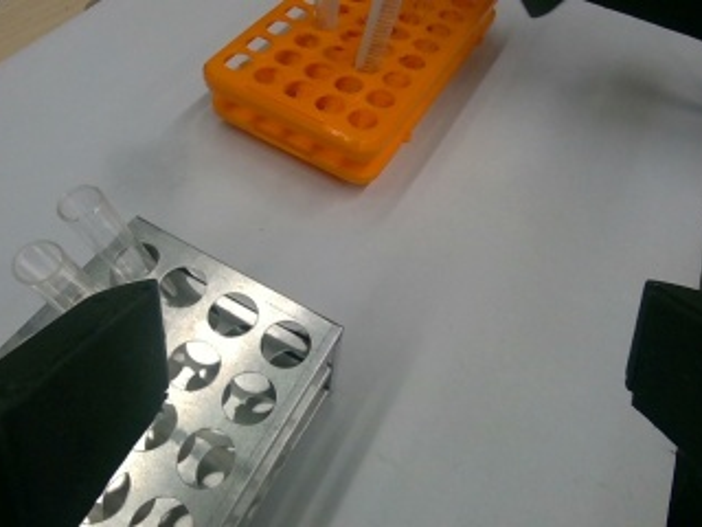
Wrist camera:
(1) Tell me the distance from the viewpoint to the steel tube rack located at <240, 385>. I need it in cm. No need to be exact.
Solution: About 17 cm from the camera.
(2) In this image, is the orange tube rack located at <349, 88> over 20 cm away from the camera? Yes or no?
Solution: Yes.
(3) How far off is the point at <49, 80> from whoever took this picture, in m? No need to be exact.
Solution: 0.34 m from the camera.
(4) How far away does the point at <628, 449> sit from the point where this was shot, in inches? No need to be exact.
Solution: I'd say 9 in.
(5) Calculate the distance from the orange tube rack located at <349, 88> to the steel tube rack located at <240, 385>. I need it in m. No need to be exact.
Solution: I'd say 0.21 m.
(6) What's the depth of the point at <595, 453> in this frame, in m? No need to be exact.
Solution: 0.24 m, roughly.
